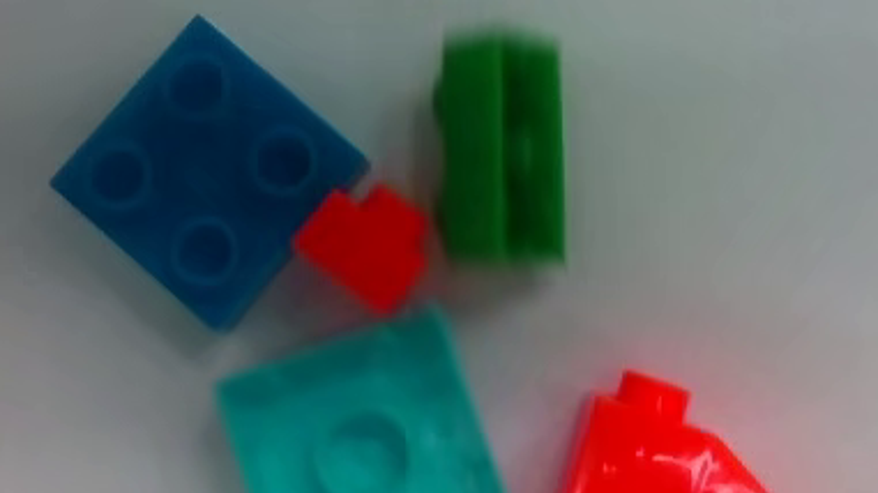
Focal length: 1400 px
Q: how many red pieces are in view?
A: There are two red pieces.
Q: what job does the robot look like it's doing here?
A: It looks like it's picking up or sorting loose toy building bricks.
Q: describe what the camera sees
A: A slightly blurry view of blue, green, red and teal plastic toy bricks scattered on a pale surface.
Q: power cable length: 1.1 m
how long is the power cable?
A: 1.1 m
